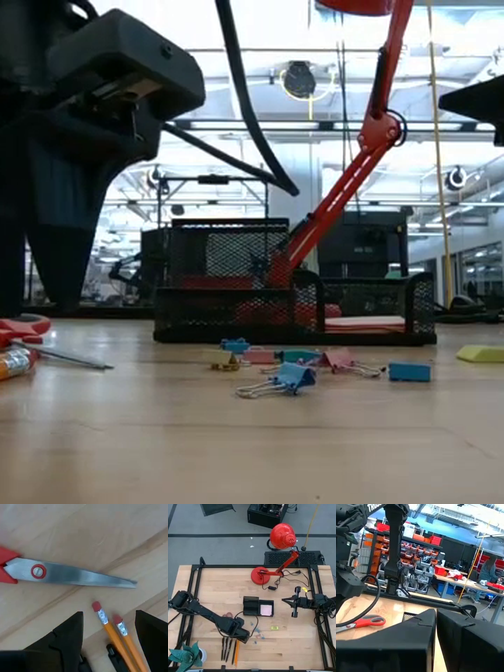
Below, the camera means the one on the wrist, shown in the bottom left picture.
the red-handled steel scissors at pixel <13, 569> sideways distance from gripper	Left by 2.8 inches
end effector to the red-handled steel scissors at pixel <13, 569> axial	0.7 inches
the red-handled steel scissors at pixel <13, 569> vert. offset from the tool axis, wrist cam	Up by 1.2 inches
